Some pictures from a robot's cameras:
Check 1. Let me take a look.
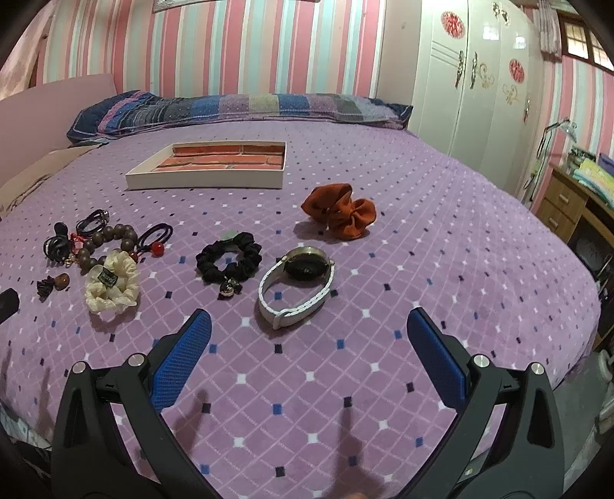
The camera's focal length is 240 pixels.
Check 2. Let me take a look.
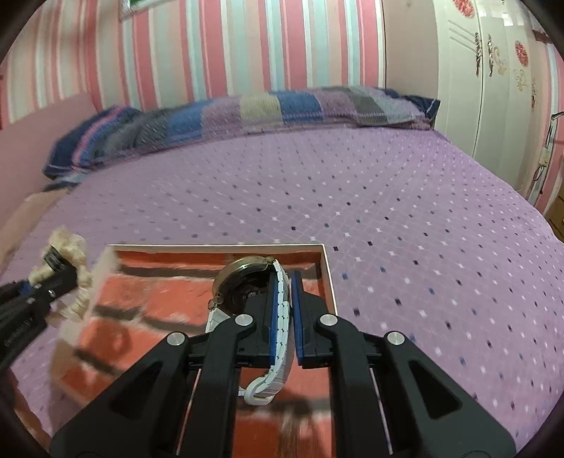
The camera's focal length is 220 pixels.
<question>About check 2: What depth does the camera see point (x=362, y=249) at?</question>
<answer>The camera is separated from point (x=362, y=249) by 28.8 cm.</answer>
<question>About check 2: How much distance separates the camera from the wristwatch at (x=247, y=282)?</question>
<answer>The wristwatch at (x=247, y=282) sits 10.9 cm from the camera.</answer>
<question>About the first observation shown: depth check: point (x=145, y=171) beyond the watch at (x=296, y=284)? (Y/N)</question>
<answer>Y</answer>
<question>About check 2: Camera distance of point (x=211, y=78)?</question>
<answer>Looking through the camera, point (x=211, y=78) is about 115.9 cm away.</answer>
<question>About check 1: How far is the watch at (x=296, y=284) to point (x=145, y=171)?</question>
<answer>The actual distance between the watch at (x=296, y=284) and point (x=145, y=171) is close to 46.1 cm.</answer>
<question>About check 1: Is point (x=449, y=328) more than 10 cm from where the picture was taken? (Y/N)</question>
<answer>Y</answer>
